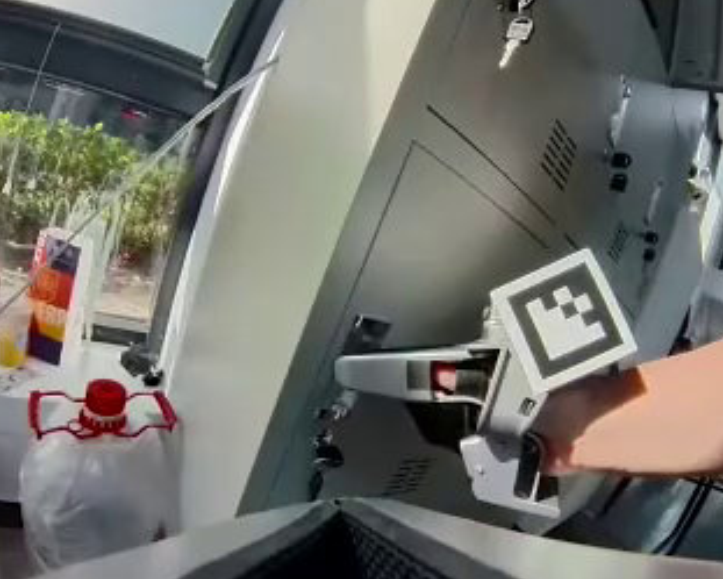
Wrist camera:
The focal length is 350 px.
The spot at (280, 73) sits 21.0 in from the camera.
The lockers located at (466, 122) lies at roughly 11.8 in from the camera.
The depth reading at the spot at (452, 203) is 12.5 in.
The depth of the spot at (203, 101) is 30.2 in.
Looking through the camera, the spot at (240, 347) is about 14.7 in away.
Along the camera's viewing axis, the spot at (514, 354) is 7.7 in out.
